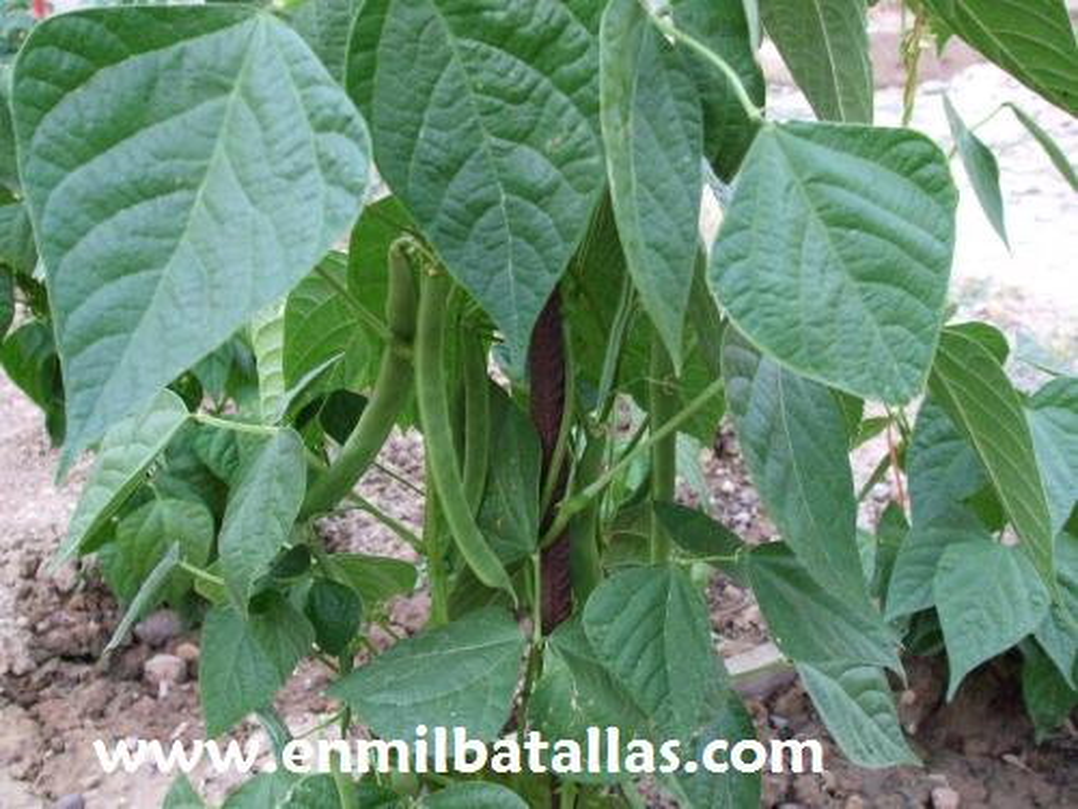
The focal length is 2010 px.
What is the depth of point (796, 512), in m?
0.832
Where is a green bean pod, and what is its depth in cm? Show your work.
Pixel: (443, 436)
Edge pixels: (425, 277), (486, 583)
Span in pixels = √((486 - 425)² + (583 - 277)²) = 312 px
Actual span ≈ 13.7 cm
Depth = focal length × actual span / span in pixels = 2010 × 13.7 / 312 = 88.3 cm
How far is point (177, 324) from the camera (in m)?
0.626
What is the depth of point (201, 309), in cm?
62.8
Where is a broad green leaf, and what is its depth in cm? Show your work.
Pixel: (839, 253)
Edge pixels: (818, 124), (865, 398)
Span in pixels = √((865 - 818)² + (398 - 124)²) = 278 px
Actual span ≈ 9.5 cm
Depth = focal length × actual span / span in pixels = 2010 × 9.5 / 278 = 68.7 cm
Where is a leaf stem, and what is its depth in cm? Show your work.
Pixel: (714, 63)
Edge pixels: (652, 16), (762, 113)
Span in pixels = √((762 - 652)² + (113 - 16)²) = 147 px
Actual span ≈ 5.0 cm
Depth = focal length × actual span / span in pixels = 2010 × 5.0 / 147 = 68.4 cm
